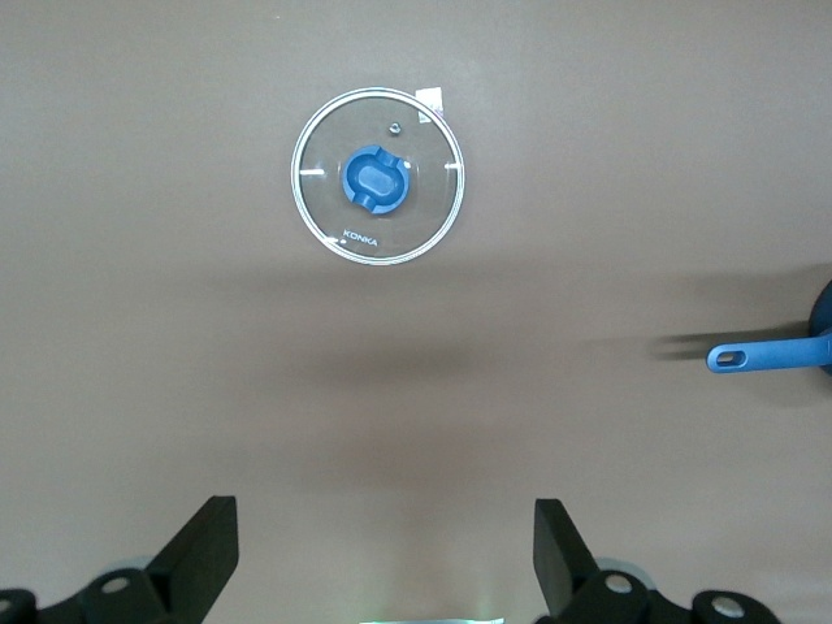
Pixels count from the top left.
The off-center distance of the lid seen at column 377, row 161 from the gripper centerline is 1.1 inches to the left.
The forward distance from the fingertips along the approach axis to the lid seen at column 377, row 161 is 11.9 inches.
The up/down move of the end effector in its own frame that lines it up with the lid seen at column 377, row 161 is 6.9 inches up.
